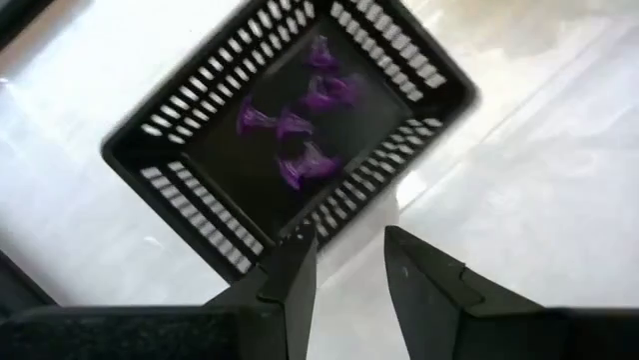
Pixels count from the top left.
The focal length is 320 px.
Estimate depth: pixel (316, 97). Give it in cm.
20.5 centimeters.

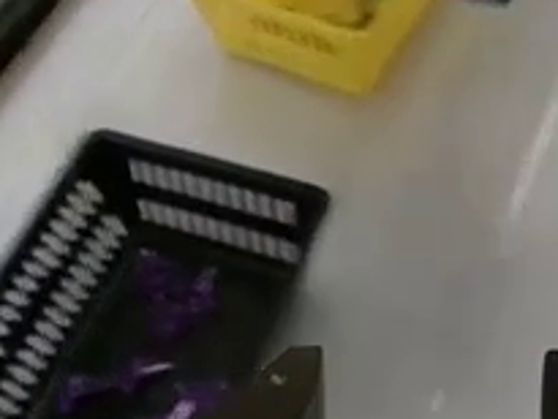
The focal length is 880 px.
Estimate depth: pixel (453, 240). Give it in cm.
38.5 centimeters.

